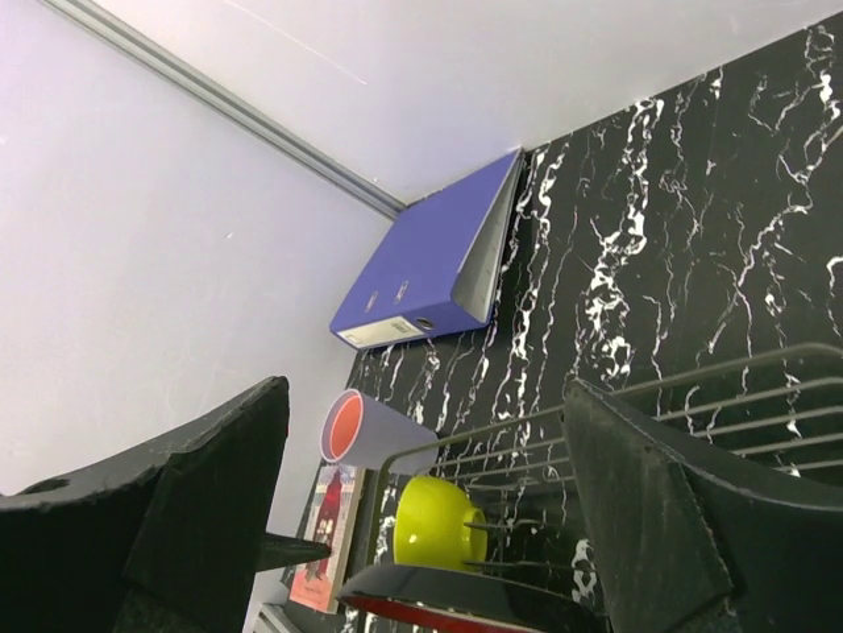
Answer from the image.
What is the depth value of the small yellow-green bowl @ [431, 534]?
442 mm
How much further along its pointing direction must the tool tip go to reach the level of the dish rack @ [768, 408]?
111 mm
Relative to my gripper, is the dish rack on the left or the right?
right
how much do we shift the wrist sideways to center the fingers on the small yellow-green bowl
right by 6 mm
